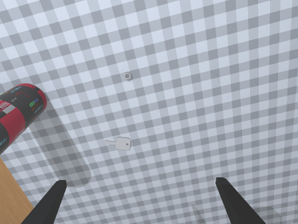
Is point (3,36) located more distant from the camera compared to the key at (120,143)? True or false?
false
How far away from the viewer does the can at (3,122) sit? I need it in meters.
approximately 0.207 meters
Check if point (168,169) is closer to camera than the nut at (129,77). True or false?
false
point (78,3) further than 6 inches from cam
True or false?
true
